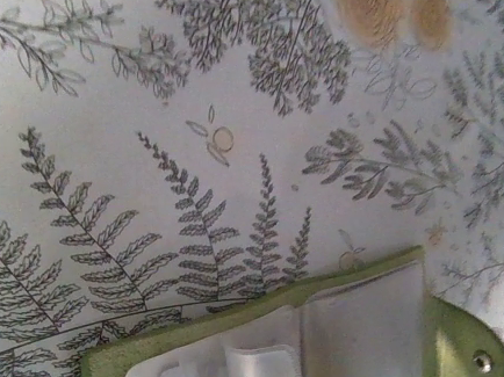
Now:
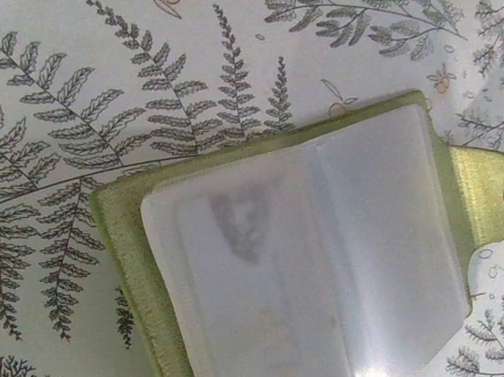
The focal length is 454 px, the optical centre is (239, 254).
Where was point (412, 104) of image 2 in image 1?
[411, 260]
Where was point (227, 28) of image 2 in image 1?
[267, 178]
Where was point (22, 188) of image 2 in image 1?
[44, 332]
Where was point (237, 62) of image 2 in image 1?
[270, 210]
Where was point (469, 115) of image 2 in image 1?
[452, 265]
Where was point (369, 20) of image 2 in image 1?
[388, 176]
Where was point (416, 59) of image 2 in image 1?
[419, 214]
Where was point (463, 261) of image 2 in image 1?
out of view
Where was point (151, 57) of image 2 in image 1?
[194, 202]
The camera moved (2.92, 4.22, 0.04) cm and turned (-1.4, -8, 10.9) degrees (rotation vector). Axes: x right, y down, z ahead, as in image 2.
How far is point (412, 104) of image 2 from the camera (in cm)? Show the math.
In image 1: (411, 260)
Lens distortion: small
With the camera's turn undone = (411, 260) rotated by (1.4, 8, -10.9) degrees = (485, 208)
Parallax in y = 208 − 104 = 104 px
Pixels from centre = 208 − 254 = -46 px
Depth = (focal length × move down − pixels from centre × move ahead) / parallax = (454 × 4.22 − (-46) × 0.04) / 104 = (1915.88 − (-1.84)) / 104 = 1917.72 / 104 = 18.4 cm
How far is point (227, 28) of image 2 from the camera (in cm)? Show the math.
In image 1: (267, 178)
Lens distortion: small
With the camera's turn undone = (267, 178) rotated by (1.4, 8, -10.9) degrees = (315, 155)
Parallax in y = 155 − 28 = 127 px
Pixels from centre = 155 − 254 = -99 px
Depth = (focal length × move down − pixels from centre × move ahead) / parallax = (454 × 4.22 − (-99) × 0.04) / 127 = (1915.88 − (-3.96)) / 127 = 1919.84 / 127 = 15.1 cm
